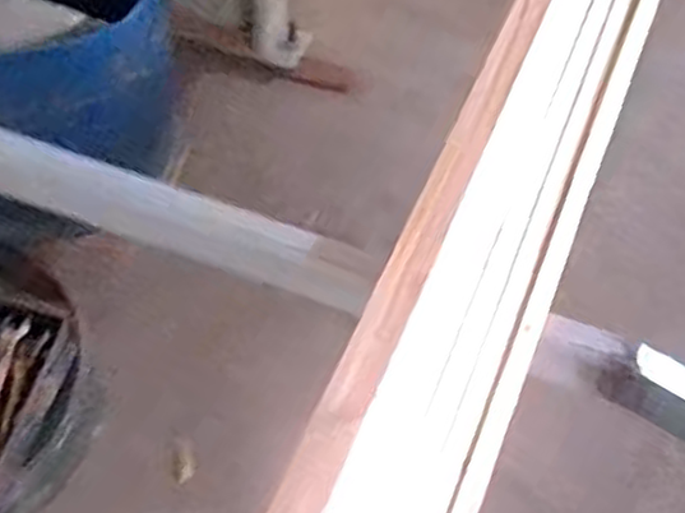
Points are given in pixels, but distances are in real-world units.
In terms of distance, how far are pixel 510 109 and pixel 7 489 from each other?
989 mm

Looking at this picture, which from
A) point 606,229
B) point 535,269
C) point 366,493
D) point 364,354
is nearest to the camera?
point 366,493

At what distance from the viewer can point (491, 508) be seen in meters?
1.449

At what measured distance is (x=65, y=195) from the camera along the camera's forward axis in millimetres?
797

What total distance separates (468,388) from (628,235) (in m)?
1.495

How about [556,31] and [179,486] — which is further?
[179,486]

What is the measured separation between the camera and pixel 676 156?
78.46 inches

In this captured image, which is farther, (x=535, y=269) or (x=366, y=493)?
(x=535, y=269)

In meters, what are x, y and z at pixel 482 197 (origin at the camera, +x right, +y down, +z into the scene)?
(0.095, -0.040, 0.578)

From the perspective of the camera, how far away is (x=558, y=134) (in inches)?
25.32

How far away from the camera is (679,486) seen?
4.690 ft

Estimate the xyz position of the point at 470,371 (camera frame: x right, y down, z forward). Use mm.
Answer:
(79, 71, 522)

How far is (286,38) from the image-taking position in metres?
1.893

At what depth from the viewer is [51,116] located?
4.642 feet

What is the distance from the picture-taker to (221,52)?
1.835 m

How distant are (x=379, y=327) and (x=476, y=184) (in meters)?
0.125

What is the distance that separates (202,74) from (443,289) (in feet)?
4.673

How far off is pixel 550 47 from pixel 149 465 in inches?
40.35

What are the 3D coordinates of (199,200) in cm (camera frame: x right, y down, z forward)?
(-12.5, -4.8, 78.4)

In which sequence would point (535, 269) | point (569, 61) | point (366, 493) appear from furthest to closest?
point (569, 61)
point (535, 269)
point (366, 493)

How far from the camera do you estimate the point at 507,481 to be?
1.466 meters

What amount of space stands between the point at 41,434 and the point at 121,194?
2.175 ft
